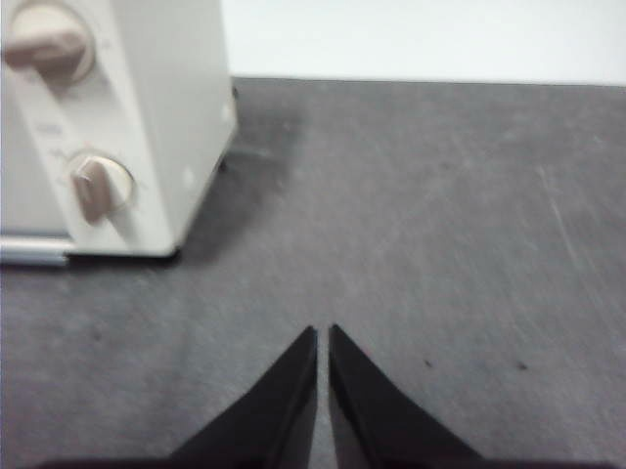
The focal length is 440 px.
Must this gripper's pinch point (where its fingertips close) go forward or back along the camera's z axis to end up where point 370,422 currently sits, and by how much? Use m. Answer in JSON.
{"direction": "back", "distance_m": 0.050}

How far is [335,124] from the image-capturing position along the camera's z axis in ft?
1.75

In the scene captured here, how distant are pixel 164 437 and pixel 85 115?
165mm

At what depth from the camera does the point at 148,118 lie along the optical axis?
0.23 meters

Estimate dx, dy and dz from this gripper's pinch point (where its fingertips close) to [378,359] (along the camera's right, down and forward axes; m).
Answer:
(0.032, 0.042, 0.129)

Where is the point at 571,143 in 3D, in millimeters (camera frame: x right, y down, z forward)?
(282, -101, 498)

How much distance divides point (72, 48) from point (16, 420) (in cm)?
18.0

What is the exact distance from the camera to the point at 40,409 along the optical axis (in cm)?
22.2

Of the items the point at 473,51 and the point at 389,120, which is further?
the point at 473,51

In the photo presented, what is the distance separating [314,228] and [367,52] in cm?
41.8

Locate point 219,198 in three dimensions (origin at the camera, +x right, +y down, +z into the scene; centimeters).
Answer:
(-9.0, -3.0, 39.0)

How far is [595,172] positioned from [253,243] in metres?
0.35

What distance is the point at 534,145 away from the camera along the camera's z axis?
492 mm

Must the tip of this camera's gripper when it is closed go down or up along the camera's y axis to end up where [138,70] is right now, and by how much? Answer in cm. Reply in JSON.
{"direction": "up", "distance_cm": 11.1}

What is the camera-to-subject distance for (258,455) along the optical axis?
0.214ft

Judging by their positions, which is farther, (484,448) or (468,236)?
(468,236)

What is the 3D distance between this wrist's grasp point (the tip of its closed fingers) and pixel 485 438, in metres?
0.14

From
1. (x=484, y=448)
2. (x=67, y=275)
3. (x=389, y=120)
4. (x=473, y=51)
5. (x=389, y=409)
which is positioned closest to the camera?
(x=389, y=409)

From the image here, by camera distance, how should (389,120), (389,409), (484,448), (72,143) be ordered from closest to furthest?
1. (389,409)
2. (484,448)
3. (72,143)
4. (389,120)

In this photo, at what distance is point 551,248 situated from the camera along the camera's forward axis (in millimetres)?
339

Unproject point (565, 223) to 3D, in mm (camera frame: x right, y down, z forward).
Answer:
(203, -8, 368)

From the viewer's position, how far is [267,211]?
376 mm

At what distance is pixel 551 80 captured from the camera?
0.68 m

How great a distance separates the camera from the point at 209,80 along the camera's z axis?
341mm

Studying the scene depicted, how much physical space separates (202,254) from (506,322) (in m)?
0.21

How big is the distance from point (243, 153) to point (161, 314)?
22.9cm

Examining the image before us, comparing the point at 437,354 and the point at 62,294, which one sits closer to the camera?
the point at 437,354
